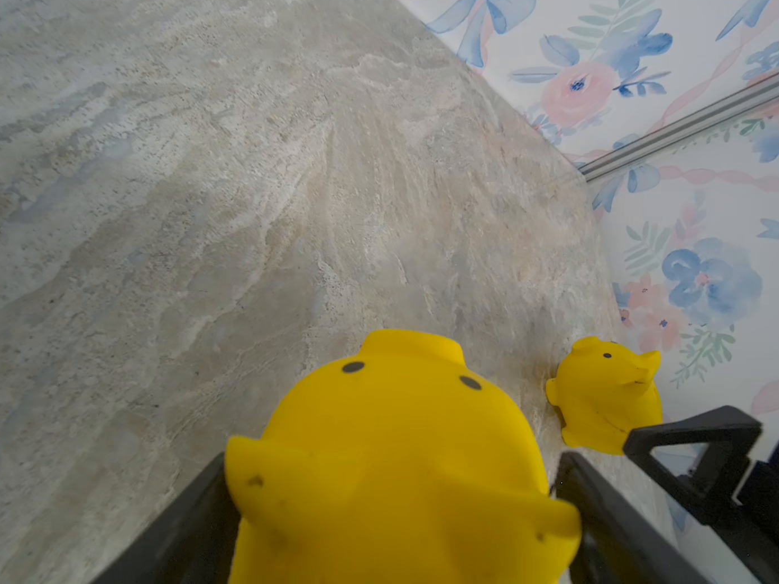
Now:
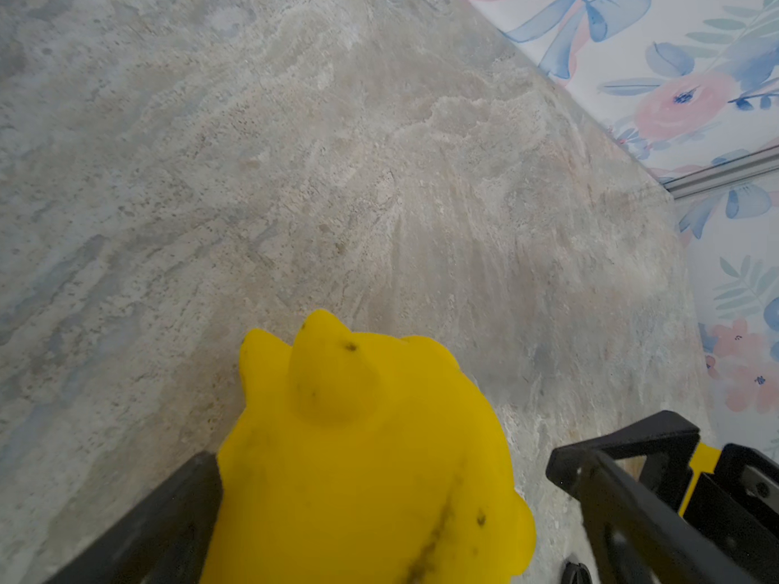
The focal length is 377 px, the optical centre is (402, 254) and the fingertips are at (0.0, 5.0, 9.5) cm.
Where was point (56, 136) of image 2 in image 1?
[72, 13]
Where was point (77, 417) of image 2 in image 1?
[88, 191]
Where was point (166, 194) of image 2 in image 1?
[149, 68]
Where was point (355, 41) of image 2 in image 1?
[294, 0]
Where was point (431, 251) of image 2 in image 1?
[359, 159]
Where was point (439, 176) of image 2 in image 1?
[366, 109]
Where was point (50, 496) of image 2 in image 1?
[71, 234]
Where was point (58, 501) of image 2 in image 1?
[77, 239]
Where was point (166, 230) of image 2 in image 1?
[150, 91]
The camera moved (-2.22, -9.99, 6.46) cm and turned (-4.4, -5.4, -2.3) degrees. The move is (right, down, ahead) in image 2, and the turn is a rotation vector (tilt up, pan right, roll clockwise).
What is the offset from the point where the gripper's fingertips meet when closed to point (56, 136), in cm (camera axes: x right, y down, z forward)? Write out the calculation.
Same point in image 1: (72, 13)
Lens distortion: small, but non-square pixels can throw off triangulation
Depth ≈ 13.9 cm
Right of the camera ≈ -12.8 cm
Down from the camera ≈ -4.1 cm
From the fingertips = (right, down, depth) - fingertips = (-12.8, -4.1, 13.9) - (0.0, 5.0, 9.5) = (-12.8, -9.1, 4.4) cm
Between the fingers? no
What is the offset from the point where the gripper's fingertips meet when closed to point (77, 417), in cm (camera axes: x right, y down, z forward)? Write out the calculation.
Same point in image 1: (88, 191)
Lens distortion: small
Corrected for the turn = (88, 191) rotated by (4.4, 5.4, 2.3) degrees = (143, 155)
Disparity in y = 155 - 417 = -262 px
Pixels from centre = 155 - 254 = -99 px
Depth = (focal length * move down - pixels from centre * move ahead) / disparity = (377 * (-9.99) - (-99) * 6.46) / (-262) = (-3766.23 - (-639.54)) / (-262) = -3126.69 / (-262) = 11.9 cm
Right of the camera ≈ -10.3 cm
Down from the camera ≈ 4.8 cm
From the fingertips = (right, down, depth) - fingertips = (-10.3, 4.8, 11.9) - (0.0, 5.0, 9.5) = (-10.3, -0.2, 2.4) cm
Between the fingers? no
